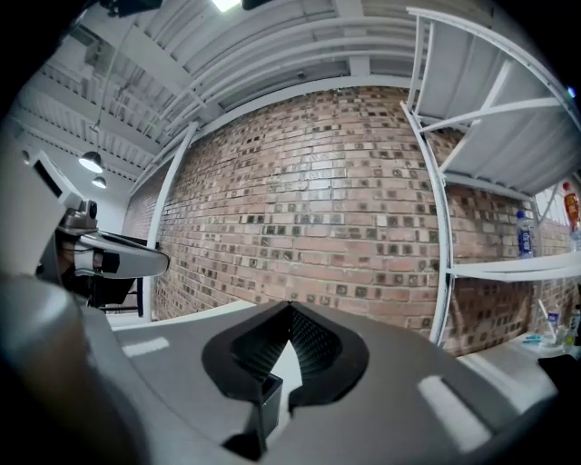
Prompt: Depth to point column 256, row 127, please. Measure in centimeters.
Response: Approximately 100.1 cm.

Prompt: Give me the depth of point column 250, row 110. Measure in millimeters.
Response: Approximately 1134 mm.

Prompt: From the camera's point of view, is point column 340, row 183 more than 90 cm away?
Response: No.

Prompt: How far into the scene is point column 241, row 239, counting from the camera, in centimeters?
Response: Approximately 77.0 cm.

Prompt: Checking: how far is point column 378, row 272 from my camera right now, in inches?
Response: Approximately 19.5 in.

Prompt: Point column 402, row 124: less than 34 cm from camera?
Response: No.

